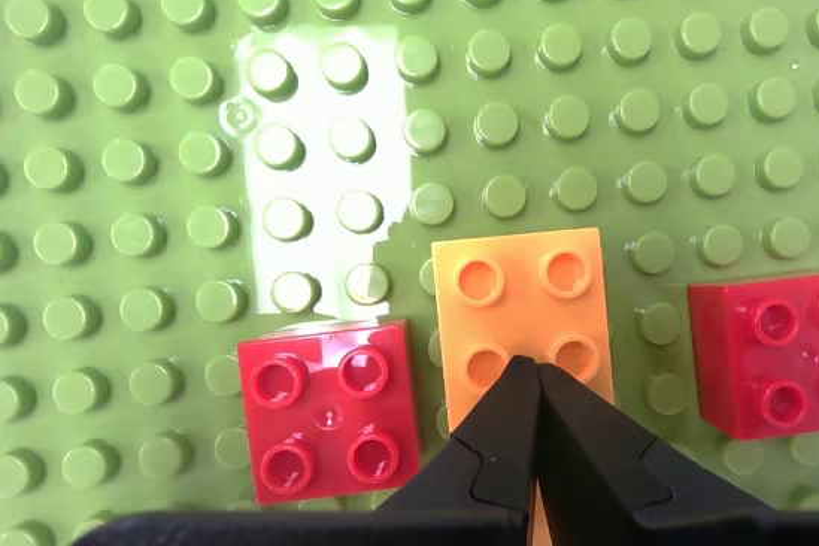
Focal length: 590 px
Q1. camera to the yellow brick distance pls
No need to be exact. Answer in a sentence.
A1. The camera is 102mm from the yellow brick.

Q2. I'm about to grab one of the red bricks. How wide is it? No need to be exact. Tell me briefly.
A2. Around 28mm, I'd say.

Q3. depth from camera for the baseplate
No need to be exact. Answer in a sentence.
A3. I'd estimate 114mm.

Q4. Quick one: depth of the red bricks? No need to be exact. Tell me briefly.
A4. 98mm from the camera.

